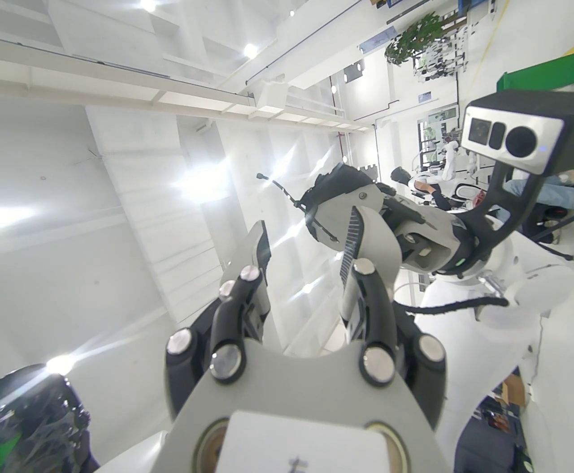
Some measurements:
- Point (x=371, y=45) is it farther from camera than point (x=493, y=10)?
- yep
- Estimate the distance between the camera and point (x=83, y=122).
- 3.41 m
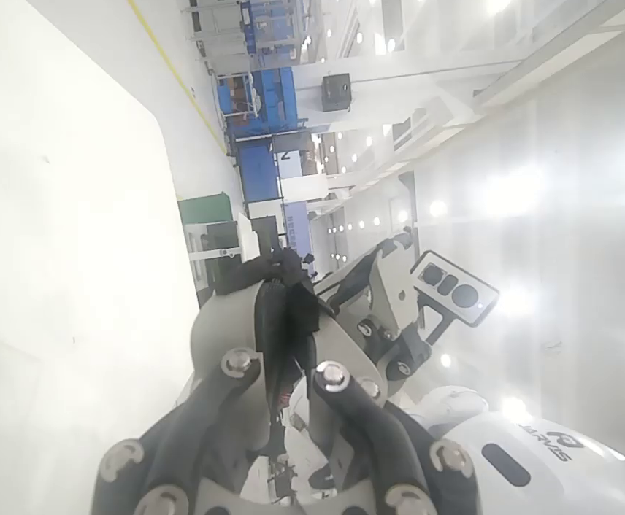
- Point (x=433, y=276) is it farther from camera than point (x=232, y=86)?
- nope
- Estimate the distance between the camera and point (x=528, y=251).
- 4.62 m
